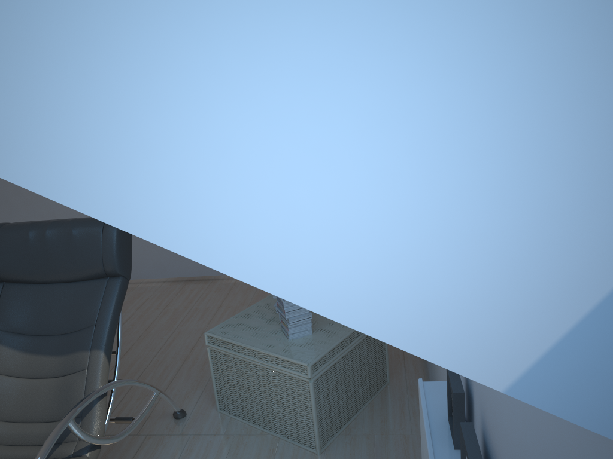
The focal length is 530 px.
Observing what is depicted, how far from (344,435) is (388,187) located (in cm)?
264

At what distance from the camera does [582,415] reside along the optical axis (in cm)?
41

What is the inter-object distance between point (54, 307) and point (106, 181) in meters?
2.44

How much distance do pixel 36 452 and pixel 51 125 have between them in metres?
2.36

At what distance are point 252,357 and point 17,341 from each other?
3.68 ft

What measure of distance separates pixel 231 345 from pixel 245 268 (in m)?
2.52

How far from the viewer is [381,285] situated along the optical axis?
40 cm

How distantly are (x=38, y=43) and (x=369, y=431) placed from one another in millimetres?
2730

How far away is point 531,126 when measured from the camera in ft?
1.16

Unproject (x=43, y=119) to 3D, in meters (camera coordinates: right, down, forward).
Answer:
(-0.20, -0.08, 0.39)

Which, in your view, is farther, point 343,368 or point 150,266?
point 150,266

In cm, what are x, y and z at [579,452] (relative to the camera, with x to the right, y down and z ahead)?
(32, 26, 61)

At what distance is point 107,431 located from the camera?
9.86 feet

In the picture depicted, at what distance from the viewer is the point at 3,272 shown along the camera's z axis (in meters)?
2.61

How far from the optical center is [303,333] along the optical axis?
2779 mm

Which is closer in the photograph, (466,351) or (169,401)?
(466,351)

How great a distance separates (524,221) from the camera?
0.37 meters

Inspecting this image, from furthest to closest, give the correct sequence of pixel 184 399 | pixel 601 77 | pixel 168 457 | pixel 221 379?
pixel 184 399 → pixel 221 379 → pixel 168 457 → pixel 601 77

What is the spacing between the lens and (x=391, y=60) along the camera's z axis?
1.16 ft

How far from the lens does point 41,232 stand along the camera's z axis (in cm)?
258

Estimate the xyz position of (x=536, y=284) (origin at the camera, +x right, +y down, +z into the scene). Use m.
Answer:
(0.17, 0.04, 0.39)

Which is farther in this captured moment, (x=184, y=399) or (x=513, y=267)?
(x=184, y=399)

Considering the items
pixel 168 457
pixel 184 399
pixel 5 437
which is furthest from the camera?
pixel 184 399
